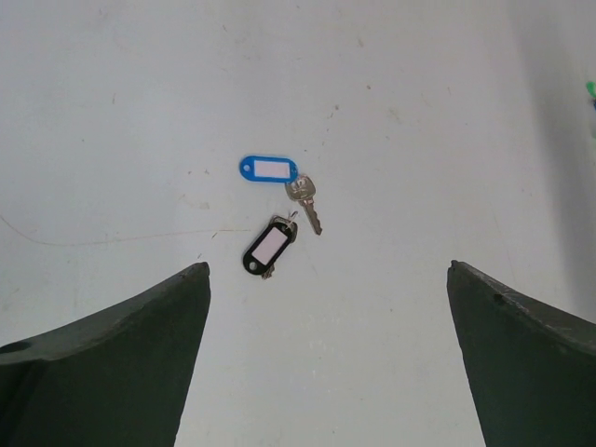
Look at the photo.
Right now, the blue tag seen at (274, 169) is 204 millimetres from the gripper tips.
